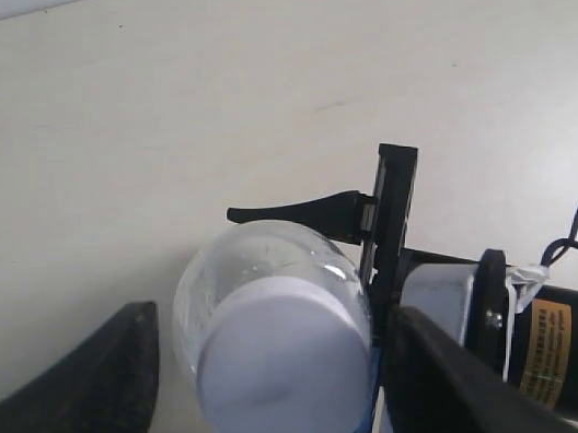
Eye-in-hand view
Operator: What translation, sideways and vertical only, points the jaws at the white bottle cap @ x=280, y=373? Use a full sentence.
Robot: To aim the arm at the white bottle cap @ x=280, y=373, jog it 0.000 m to the right and 0.002 m down.
